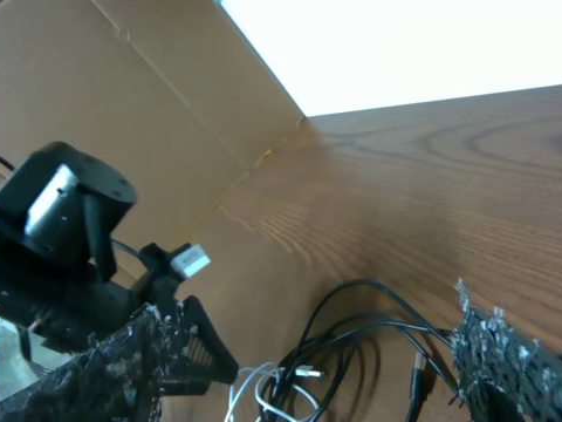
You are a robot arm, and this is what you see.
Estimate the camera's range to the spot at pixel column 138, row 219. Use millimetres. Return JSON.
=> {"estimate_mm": 914}
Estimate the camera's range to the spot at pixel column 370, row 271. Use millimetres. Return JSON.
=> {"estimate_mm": 431}
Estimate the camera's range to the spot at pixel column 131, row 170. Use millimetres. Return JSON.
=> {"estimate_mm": 892}
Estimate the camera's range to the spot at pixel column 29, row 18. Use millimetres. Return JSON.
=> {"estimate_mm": 777}
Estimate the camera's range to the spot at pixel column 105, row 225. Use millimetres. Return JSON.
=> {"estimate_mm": 260}
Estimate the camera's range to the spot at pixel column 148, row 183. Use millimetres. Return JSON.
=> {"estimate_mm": 910}
